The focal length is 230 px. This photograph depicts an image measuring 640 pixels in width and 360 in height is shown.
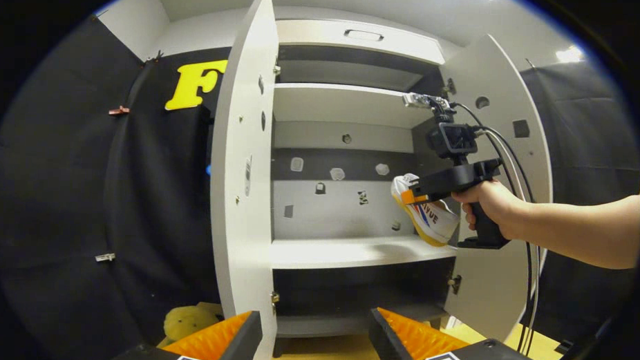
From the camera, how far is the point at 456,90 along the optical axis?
1.519 ft

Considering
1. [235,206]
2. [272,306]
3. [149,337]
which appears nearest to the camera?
[235,206]

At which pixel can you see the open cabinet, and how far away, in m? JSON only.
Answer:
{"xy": [348, 165], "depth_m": 0.732}

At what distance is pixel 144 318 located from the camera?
0.58 metres

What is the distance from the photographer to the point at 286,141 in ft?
2.42

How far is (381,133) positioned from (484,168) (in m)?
0.53

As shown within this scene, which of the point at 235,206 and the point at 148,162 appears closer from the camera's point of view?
the point at 235,206

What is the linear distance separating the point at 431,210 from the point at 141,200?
1.00m

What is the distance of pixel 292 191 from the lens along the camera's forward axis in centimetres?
71.7

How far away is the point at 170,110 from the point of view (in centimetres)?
77.1

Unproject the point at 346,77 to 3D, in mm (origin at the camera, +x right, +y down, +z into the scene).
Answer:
(95, -415, 698)

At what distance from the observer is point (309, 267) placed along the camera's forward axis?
0.41 m

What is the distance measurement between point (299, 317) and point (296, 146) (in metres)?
0.59

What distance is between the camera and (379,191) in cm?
72.5

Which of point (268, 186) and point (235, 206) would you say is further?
point (268, 186)

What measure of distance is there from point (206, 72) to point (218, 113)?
0.91m

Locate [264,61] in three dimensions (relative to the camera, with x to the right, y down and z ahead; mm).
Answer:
(-92, -238, 325)

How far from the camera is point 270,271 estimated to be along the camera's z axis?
0.40 metres
